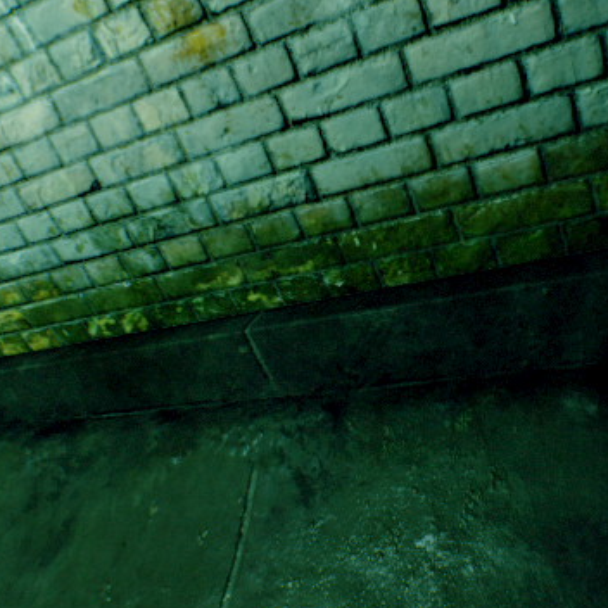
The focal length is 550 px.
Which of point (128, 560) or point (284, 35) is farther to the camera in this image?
point (128, 560)

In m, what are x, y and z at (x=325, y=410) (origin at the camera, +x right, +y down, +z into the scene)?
(0.07, 0.28, 1.50)

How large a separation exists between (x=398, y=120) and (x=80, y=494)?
1.46 meters

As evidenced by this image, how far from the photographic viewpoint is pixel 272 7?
118 centimetres

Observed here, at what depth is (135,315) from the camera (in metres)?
1.88

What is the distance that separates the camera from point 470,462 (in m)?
1.20

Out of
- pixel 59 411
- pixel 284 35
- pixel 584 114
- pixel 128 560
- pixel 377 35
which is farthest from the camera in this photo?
pixel 59 411

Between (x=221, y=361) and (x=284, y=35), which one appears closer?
(x=284, y=35)

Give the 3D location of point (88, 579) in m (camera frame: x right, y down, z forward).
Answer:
(-0.56, 0.73, 1.64)

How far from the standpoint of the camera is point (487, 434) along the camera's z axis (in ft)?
3.97

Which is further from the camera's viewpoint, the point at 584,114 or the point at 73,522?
the point at 73,522

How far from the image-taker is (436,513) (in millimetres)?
1198

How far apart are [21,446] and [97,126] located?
1.19 metres

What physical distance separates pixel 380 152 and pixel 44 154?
3.24ft

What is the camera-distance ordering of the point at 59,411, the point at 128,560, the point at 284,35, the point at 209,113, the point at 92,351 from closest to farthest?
the point at 284,35 < the point at 209,113 < the point at 128,560 < the point at 92,351 < the point at 59,411

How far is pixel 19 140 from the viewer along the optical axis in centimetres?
167

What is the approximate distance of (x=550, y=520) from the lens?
3.48ft

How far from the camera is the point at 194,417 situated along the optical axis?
5.79 ft

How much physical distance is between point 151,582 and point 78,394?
2.46ft

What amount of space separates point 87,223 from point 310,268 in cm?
70

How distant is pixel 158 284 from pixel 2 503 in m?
0.92

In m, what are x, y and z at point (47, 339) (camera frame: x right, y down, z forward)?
(-0.88, 0.12, 2.13)

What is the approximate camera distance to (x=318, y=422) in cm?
148
